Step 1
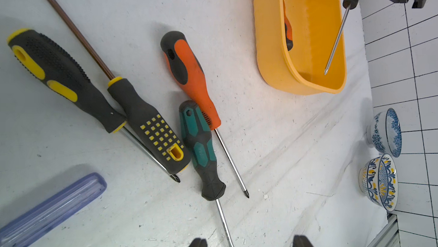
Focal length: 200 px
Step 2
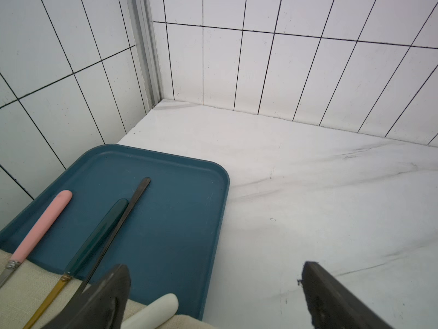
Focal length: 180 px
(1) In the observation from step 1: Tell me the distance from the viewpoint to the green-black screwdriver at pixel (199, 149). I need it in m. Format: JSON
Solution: {"answer_m": 0.201}
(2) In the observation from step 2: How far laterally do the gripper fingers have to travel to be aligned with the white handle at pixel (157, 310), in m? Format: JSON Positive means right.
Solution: {"right_m": -0.044}
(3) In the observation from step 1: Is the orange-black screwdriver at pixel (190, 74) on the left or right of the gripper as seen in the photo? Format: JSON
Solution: {"answer": "left"}
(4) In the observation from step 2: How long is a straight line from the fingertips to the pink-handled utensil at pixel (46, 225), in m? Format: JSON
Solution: {"answer_m": 0.217}
